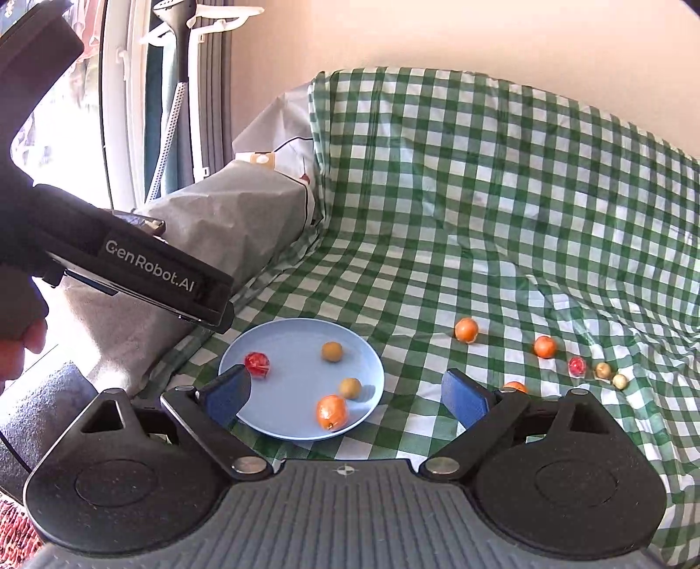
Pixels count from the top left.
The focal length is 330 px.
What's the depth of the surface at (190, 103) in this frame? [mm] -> About 715 mm.
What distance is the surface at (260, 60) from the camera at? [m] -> That's 0.854 m.
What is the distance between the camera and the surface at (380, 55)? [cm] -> The camera is 74.1 cm from the surface at (380, 55).
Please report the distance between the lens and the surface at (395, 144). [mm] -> Estimated at 680 mm.
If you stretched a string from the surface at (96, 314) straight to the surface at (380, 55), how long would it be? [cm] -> That's roughly 90.6 cm.
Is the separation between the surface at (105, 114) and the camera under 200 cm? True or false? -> True.
